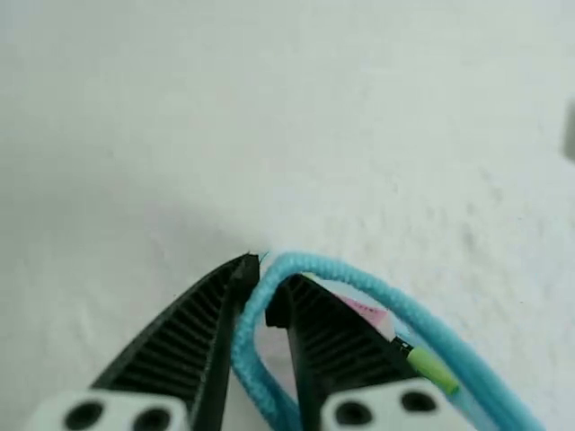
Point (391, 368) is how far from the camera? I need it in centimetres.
The camera is 8.3 cm from point (391, 368).
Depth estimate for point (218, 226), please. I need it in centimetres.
Depth: 27.2 cm.
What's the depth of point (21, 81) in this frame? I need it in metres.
0.260 m or so.
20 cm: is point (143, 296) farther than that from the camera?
Yes.
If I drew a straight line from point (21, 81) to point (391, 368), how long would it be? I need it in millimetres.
Roughly 280 mm.
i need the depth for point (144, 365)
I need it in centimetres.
8.6 cm.
